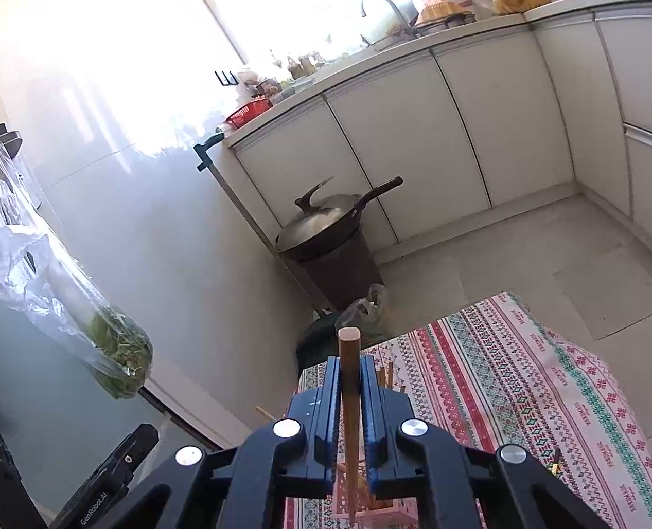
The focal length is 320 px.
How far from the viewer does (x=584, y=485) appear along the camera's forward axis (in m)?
0.199

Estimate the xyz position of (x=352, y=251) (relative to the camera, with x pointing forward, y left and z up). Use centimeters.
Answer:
(101.0, -8.3, 4.3)

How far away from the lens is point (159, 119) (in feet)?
2.649

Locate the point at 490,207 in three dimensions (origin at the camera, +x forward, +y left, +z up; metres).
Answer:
(1.100, -0.629, 0.232)

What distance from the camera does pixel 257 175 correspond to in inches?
45.93

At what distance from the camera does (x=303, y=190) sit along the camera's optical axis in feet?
3.867

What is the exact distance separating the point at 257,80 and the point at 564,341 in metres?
1.705

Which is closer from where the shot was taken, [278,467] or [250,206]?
[278,467]

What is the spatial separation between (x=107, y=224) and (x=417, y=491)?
2.342 feet

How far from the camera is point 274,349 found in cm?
95.3

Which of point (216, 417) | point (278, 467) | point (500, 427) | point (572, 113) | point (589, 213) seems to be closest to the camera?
point (278, 467)

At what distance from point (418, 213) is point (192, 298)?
2.790ft

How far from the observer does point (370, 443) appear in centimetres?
7.1

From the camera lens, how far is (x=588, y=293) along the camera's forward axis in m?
0.657

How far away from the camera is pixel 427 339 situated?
530 millimetres

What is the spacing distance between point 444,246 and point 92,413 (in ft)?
4.070

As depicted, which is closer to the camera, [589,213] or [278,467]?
[278,467]

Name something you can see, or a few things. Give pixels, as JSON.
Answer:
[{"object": "basket", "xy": [374, 508]}, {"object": "wooden chopstick", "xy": [349, 413]}]
